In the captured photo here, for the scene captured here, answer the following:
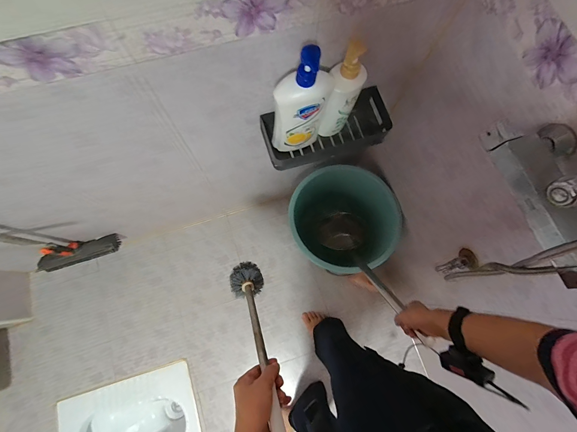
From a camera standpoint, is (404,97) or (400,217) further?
(400,217)

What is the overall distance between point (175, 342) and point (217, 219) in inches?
20.82

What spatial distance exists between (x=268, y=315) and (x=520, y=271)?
2.836ft

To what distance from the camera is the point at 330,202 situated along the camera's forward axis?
1078 mm

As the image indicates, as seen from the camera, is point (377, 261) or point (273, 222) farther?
point (273, 222)

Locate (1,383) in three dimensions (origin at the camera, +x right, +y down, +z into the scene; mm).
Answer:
(-1046, 610, 969)

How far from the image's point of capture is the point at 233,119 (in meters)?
0.633

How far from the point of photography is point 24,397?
946 mm

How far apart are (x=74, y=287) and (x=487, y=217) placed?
145.1 centimetres

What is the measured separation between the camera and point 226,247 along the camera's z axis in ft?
3.969

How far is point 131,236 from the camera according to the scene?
110.5cm

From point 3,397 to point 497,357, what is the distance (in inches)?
56.94

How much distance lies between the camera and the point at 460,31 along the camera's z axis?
0.545 metres

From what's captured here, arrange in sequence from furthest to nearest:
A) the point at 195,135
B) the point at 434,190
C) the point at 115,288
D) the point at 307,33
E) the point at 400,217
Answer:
the point at 115,288
the point at 400,217
the point at 434,190
the point at 195,135
the point at 307,33

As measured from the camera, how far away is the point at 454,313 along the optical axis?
18.51 inches

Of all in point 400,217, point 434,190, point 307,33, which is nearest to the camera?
point 307,33

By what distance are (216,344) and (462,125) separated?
3.580ft

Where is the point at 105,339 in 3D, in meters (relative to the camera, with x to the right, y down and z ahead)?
(-0.718, 0.485, 1.056)

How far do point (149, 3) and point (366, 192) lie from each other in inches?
32.14

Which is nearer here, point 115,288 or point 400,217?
point 400,217

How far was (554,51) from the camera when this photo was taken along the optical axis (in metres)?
0.416

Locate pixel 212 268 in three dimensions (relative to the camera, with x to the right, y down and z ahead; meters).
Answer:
(-0.331, 0.230, 1.182)

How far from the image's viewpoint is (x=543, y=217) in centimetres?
39.4
